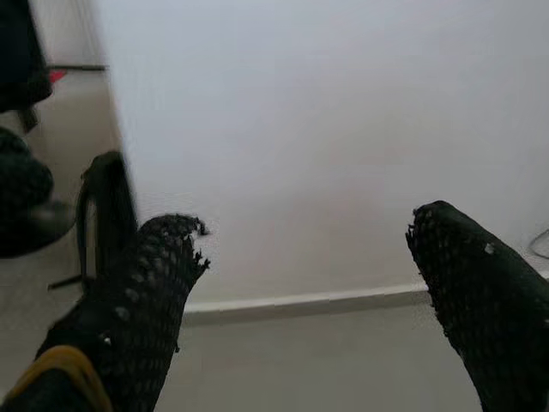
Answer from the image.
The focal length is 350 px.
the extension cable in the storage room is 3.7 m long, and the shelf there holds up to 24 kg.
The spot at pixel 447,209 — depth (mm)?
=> 97 mm
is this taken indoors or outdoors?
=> indoors
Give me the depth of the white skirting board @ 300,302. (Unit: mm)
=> 945 mm
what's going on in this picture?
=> two worn, black, textured gripper fingers are held open in front of a plain white wall and a pale floor, with some dark objects off to the left.
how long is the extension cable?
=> 3.7 m
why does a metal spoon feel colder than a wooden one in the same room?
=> metal conducts heat away from your hand faster than wood does.
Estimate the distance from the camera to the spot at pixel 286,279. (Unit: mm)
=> 877 mm
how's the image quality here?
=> a bit soft and dim
